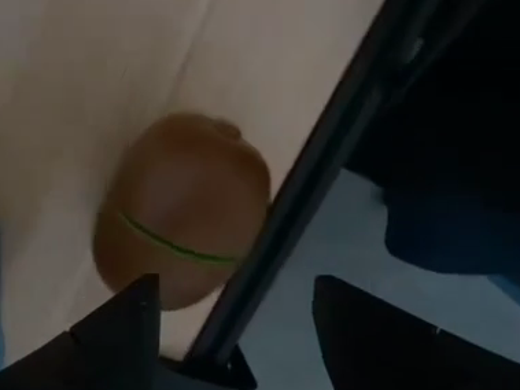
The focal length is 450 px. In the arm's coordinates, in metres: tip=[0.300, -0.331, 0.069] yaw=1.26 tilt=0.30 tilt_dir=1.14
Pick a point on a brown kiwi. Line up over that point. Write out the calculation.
Brown kiwi: at (174, 170)
Where the gripper would land: (171, 207)
Error right in the picture ≈ -0.005 m
Error up in the picture ≈ 0.023 m
Picture right, in the arm's axes = (cos(yaw), sin(yaw)) = (cos(1.26), sin(1.26)) = (0.306, 0.952)
Picture up, in the arm's axes = (-sin(yaw), cos(yaw)) = (-0.952, 0.306)
Move = error right * picture right + error up * picture up = -0.005 * (0.306, 0.952) + 0.023 * (-0.952, 0.306) = (-0.023, 0.002) m
New position = tip + move = (0.300, -0.331) + (-0.023, 0.002) = (0.277, -0.329) m
Distance to move = sqrt((-0.023)^2 + 0.002^2) = 0.023 m
Lined up to begin with (within 0.02 m)? 0.023 >= 0.02, so no
